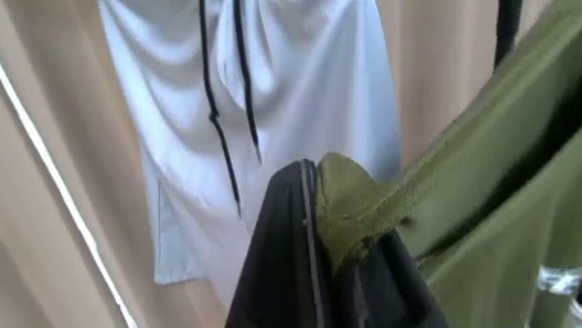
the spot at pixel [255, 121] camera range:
38.4 cm
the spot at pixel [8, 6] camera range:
53.3 cm
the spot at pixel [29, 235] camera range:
65.9 cm
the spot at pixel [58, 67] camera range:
58.4 cm
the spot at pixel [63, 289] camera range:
71.7 cm
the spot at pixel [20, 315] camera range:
71.4 cm
